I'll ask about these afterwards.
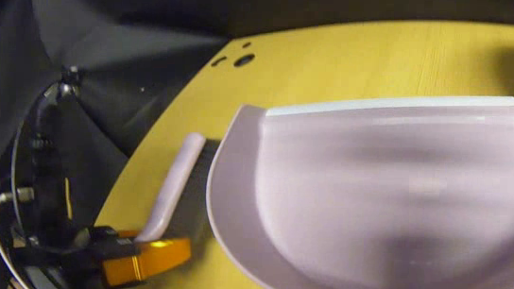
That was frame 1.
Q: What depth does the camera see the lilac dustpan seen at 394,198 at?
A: 15.3 cm
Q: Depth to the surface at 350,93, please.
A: 37.5 cm
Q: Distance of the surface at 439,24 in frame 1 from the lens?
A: 42.7 cm
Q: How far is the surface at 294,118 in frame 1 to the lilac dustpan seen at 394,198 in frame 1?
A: 9.1 cm
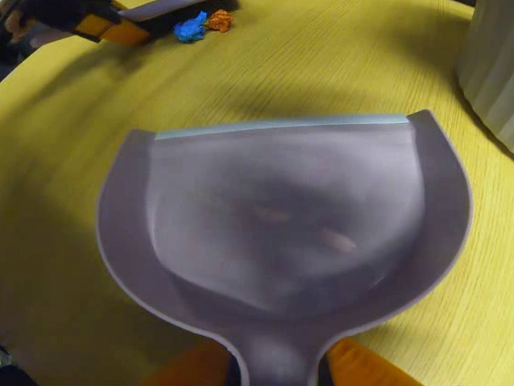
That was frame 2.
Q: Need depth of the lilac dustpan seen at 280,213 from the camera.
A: 16.8 cm
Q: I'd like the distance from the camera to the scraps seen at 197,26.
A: 27.2 cm
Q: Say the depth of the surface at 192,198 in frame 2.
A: 18.4 cm
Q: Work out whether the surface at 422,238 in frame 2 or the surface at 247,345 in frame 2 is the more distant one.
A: the surface at 422,238 in frame 2
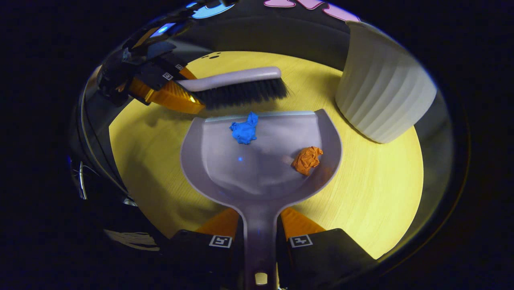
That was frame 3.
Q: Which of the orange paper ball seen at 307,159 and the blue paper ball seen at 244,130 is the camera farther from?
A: the blue paper ball
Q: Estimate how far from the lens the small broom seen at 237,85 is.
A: 13.7 cm
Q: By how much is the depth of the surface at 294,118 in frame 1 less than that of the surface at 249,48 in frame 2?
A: 5.8 cm
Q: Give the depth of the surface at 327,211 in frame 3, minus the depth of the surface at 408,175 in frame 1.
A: -3.6 cm
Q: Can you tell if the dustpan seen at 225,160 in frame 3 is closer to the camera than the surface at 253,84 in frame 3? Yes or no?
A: no
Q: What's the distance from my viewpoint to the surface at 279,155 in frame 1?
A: 20.4 cm
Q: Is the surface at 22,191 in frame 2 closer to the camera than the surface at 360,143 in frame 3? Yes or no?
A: no
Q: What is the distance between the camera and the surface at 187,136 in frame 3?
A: 16.1 cm
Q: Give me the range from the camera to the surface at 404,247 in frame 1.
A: 13.5 cm
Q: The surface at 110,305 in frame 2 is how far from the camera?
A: 16.2 cm
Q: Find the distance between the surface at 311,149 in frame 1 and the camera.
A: 19.3 cm
